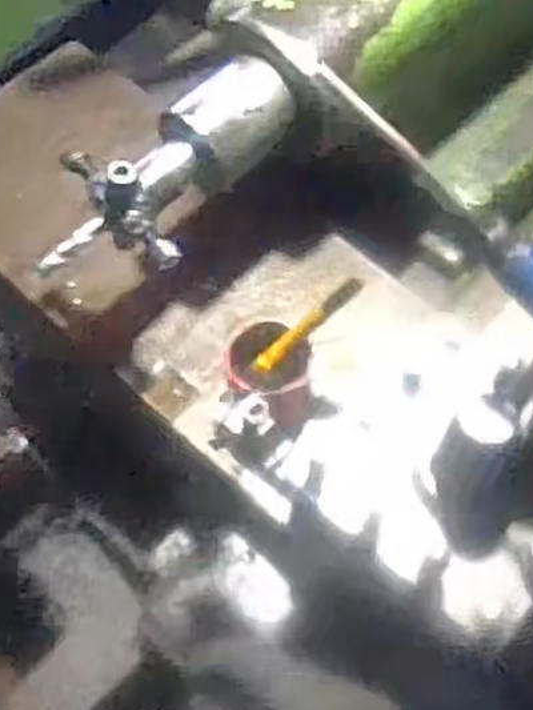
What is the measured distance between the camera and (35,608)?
836 millimetres

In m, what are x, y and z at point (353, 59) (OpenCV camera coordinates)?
(0.061, -0.206, 0.658)

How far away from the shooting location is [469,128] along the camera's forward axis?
2.756 ft

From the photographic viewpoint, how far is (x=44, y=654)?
2.738 feet

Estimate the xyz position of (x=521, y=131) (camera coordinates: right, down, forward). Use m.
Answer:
(0.229, -0.201, 0.844)

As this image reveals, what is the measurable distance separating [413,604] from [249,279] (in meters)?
0.349

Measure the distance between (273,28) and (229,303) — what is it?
0.691 feet

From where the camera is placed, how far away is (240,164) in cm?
67.1

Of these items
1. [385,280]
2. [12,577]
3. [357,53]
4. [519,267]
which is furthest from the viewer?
[12,577]

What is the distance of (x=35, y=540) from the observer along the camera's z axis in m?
0.837

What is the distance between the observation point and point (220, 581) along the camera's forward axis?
682 mm

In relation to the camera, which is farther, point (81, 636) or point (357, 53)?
point (81, 636)

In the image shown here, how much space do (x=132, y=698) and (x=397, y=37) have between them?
53.5 centimetres

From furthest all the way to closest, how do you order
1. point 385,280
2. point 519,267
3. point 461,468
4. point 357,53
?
point 385,280 > point 357,53 > point 461,468 > point 519,267

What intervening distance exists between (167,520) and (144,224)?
31.8 centimetres

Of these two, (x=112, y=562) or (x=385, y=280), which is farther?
(x=112, y=562)

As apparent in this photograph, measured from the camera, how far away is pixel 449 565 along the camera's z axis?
474 millimetres

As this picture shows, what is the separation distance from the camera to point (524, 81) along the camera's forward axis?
2.867 ft

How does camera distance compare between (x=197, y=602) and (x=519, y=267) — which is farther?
(x=197, y=602)

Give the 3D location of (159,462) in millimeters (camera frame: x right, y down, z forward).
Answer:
(-94, 95, 853)

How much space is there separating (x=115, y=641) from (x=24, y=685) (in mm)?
82

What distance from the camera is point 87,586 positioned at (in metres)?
0.842

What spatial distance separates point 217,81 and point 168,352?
8.02 inches
